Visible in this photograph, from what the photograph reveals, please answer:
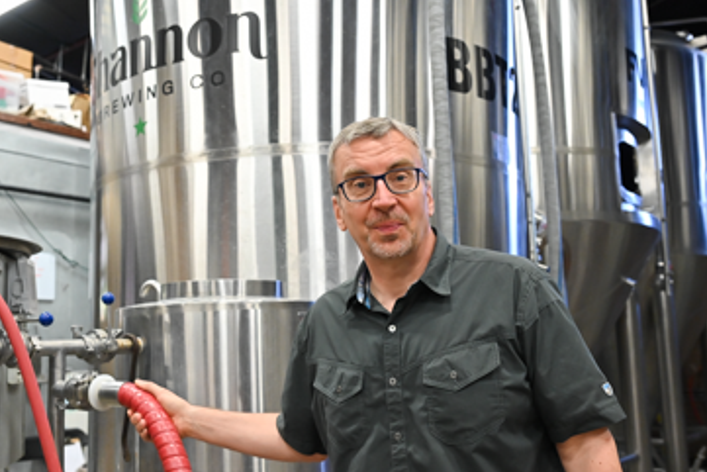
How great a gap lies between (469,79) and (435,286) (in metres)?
1.65

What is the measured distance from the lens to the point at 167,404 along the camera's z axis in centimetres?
173

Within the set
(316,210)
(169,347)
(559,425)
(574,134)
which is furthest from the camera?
(574,134)

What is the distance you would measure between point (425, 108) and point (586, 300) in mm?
1969

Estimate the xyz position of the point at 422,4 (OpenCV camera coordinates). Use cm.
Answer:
(25, -85, 283)

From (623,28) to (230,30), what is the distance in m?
2.83

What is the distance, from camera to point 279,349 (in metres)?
1.94

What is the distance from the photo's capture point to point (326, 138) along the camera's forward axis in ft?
8.70

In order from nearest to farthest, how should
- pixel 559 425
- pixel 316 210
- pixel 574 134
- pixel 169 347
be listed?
pixel 559 425, pixel 169 347, pixel 316 210, pixel 574 134

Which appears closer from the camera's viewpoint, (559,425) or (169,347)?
(559,425)

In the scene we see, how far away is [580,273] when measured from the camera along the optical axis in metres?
4.27

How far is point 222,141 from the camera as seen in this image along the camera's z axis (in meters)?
2.66

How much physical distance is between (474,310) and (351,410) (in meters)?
0.30

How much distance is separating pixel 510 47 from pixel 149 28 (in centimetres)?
148

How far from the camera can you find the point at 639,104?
4674mm

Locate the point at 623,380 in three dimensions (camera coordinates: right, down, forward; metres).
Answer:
(1.70, 0.92, 4.88)

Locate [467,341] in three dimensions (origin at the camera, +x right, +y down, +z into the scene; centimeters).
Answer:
(20, 19, 139)

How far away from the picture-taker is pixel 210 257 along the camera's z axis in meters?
2.65

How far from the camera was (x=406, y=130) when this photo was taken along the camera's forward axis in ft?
5.03

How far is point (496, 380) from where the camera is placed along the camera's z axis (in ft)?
4.46

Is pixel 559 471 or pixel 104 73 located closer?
pixel 559 471

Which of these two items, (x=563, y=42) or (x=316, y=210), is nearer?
(x=316, y=210)

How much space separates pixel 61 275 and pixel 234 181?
406 cm
